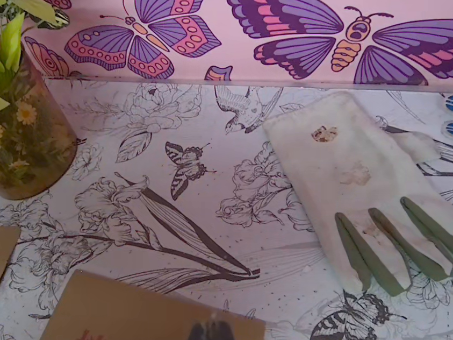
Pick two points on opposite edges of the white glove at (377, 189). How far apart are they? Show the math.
Physical size ~ 22.8 cm
Edges: (330, 94), (413, 260)
Size in the image = sqrt((413 - 330)**2 + (260 - 94)**2) = 186 px
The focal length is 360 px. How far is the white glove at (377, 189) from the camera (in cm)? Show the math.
Distance from the camera = focal length * physical size / size in the image = 360 * 22.8 / 186 = 44.1 cm
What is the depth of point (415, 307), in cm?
35.1
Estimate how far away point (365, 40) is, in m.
0.507
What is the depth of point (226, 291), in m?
0.397
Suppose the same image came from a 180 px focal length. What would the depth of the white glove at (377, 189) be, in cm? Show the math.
Distance from the camera = focal length * physical size / size in the image = 180 * 22.8 / 186 = 22.1 cm
